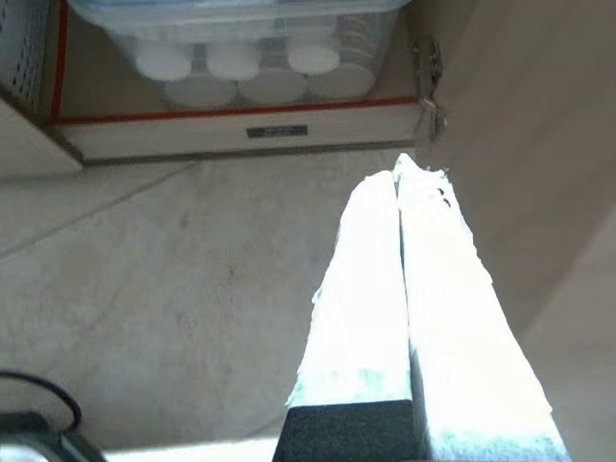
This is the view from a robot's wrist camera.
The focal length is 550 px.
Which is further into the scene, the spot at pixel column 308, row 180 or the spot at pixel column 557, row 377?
the spot at pixel column 308, row 180
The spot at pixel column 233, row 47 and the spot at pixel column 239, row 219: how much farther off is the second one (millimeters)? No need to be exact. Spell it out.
one hundred seventy-three millimetres
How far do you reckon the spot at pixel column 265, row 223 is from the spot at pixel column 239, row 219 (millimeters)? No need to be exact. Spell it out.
thirty-four millimetres
